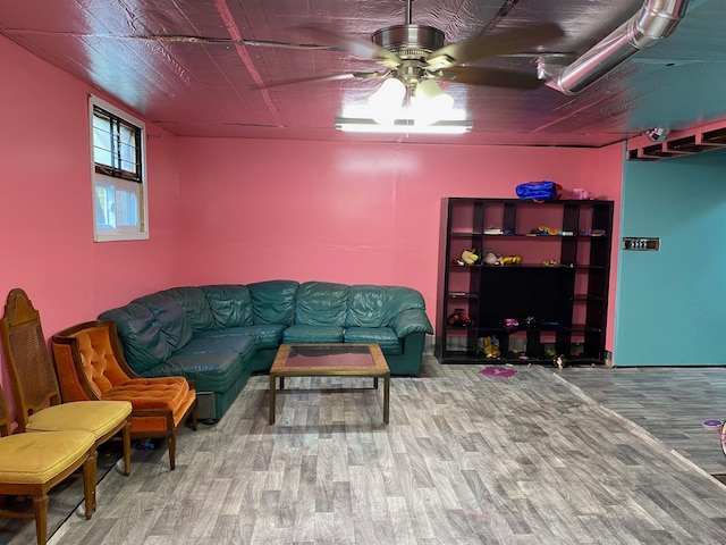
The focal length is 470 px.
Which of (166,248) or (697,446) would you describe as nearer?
(697,446)

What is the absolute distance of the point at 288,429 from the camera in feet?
11.7

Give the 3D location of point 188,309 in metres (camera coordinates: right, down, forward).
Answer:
(-1.76, 0.37, 4.78)

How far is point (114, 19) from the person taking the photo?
229 cm

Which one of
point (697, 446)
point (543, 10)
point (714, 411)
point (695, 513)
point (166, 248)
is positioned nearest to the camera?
point (543, 10)

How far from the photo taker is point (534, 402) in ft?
13.8

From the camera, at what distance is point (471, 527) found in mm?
2432

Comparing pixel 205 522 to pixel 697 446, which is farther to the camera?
pixel 697 446

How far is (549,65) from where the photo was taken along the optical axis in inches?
105

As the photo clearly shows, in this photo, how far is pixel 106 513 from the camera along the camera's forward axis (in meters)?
2.50

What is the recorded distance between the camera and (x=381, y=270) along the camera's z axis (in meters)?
5.83

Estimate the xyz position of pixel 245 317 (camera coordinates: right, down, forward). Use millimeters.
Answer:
(-1297, 495, 5234)

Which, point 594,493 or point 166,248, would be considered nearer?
point 594,493

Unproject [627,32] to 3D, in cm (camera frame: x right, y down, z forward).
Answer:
(105, -95, 187)

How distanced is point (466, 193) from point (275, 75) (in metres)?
3.21

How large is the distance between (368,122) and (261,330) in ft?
7.65

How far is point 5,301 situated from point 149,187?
7.71ft

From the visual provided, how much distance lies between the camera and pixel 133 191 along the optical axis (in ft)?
14.6

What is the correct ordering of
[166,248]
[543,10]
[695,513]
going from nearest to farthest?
[543,10]
[695,513]
[166,248]

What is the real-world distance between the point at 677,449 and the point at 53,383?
4.16 m

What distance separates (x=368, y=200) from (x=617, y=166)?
112 inches

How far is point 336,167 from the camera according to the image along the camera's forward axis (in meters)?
5.65

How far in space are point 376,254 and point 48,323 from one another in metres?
3.57
